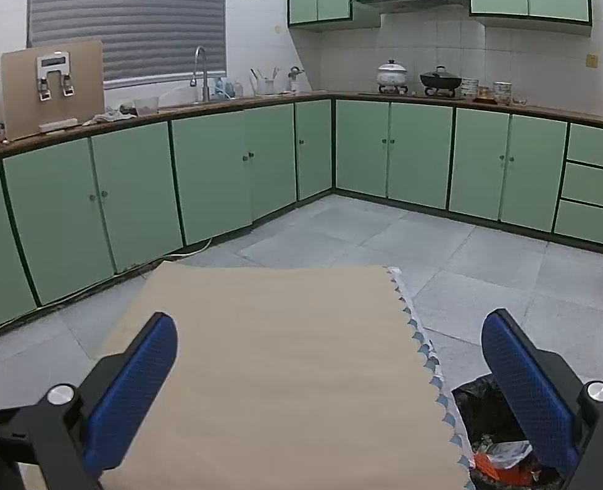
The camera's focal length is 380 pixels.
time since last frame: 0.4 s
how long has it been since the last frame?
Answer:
0.4 s
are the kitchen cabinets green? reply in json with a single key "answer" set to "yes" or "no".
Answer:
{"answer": "yes"}
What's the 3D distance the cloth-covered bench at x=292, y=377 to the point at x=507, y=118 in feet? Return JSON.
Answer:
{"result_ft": 6.7}
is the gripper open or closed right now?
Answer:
it's open
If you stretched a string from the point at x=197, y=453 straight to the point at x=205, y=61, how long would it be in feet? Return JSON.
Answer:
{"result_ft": 7.8}
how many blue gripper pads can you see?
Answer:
there are two blue gripper pads.
